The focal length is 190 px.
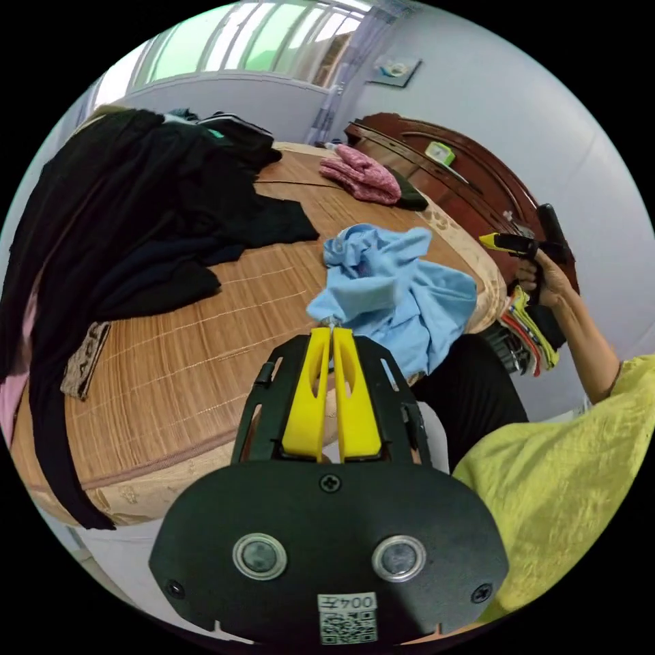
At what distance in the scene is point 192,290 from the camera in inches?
9.95

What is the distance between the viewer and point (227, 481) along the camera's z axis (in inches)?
1.68

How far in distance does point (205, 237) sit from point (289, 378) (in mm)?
352

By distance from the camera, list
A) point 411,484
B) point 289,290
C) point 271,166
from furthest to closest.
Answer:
1. point 271,166
2. point 289,290
3. point 411,484

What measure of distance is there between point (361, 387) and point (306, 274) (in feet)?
1.076

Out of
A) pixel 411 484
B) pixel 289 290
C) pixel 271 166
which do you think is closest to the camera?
pixel 411 484

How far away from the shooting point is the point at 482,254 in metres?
0.781

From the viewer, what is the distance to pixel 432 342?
13.68 inches

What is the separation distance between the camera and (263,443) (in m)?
0.060

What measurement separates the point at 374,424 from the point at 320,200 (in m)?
0.700

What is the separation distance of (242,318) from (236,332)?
2.7 centimetres

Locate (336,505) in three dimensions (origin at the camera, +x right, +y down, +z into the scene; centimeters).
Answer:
(0.2, 4.7, 4.0)

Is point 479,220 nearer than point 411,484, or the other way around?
point 411,484

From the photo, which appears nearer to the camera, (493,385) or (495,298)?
(493,385)

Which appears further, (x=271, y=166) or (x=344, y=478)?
(x=271, y=166)

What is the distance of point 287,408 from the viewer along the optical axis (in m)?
0.073

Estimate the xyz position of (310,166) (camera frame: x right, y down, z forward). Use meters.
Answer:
(-0.098, -0.842, 0.747)

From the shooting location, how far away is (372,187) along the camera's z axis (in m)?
0.658

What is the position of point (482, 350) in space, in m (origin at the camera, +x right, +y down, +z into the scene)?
(0.408, 0.044, 0.417)

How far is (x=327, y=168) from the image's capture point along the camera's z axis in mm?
659

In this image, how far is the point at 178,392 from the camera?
0.196 metres

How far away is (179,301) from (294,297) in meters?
0.194

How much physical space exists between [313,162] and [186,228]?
926 mm
